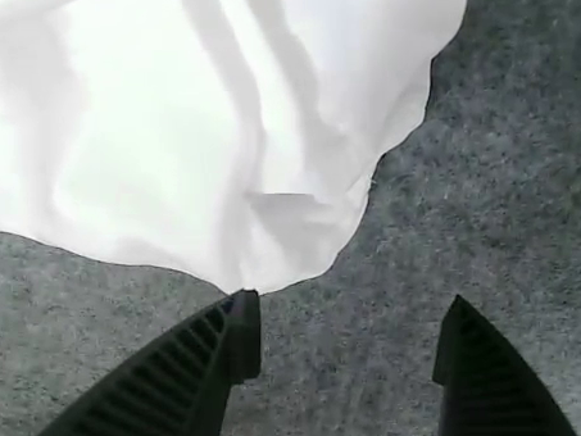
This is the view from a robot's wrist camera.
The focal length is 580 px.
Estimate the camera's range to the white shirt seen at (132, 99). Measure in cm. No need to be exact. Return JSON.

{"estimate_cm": 16}

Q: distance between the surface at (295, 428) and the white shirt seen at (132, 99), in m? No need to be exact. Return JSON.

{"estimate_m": 0.14}

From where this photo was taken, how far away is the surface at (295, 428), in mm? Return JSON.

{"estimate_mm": 224}

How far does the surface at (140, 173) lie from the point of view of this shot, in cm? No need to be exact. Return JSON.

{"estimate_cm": 17}

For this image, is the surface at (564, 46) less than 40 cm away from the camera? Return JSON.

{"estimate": true}

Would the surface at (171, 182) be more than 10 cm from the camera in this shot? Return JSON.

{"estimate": true}

